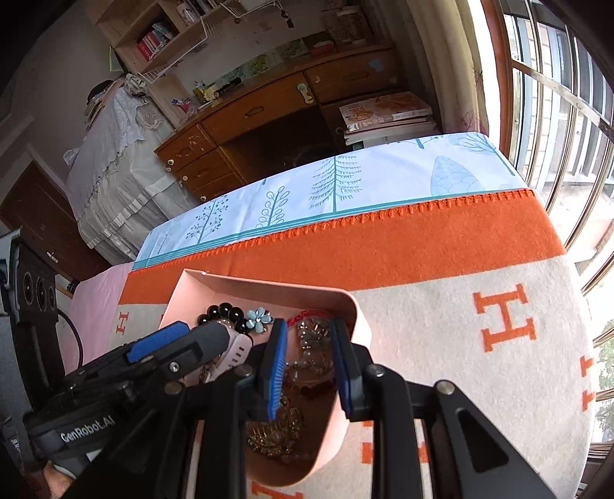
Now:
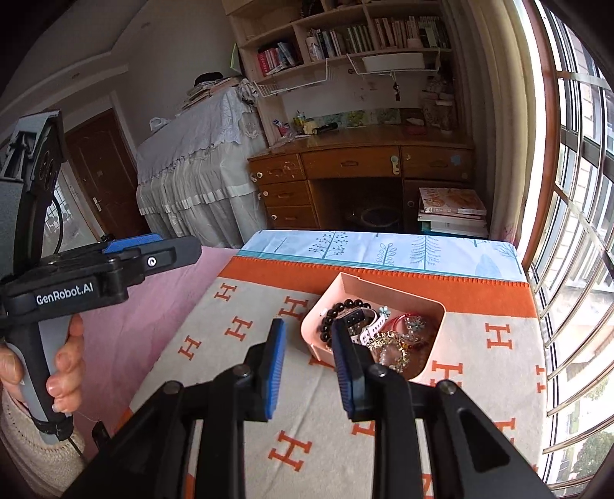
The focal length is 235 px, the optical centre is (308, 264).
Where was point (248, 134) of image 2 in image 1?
[150, 126]
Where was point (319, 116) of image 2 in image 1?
[220, 78]
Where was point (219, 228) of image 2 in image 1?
hidden
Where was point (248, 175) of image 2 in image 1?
[162, 167]
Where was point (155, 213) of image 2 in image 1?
[101, 242]
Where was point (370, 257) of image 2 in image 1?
[252, 219]
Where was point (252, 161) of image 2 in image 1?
[159, 151]
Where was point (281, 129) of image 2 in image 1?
[183, 106]
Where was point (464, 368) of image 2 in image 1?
hidden
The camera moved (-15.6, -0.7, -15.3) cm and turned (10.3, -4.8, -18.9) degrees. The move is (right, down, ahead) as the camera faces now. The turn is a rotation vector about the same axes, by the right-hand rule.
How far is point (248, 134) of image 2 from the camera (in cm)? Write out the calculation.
Match in image 1: (150, 126)
Lens distortion: too large to triangulate
Estimated depth ~ 127.4 cm
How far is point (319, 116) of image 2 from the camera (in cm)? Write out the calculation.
Match in image 1: (220, 78)
Lens distortion: too large to triangulate
Estimated depth ~ 136.1 cm
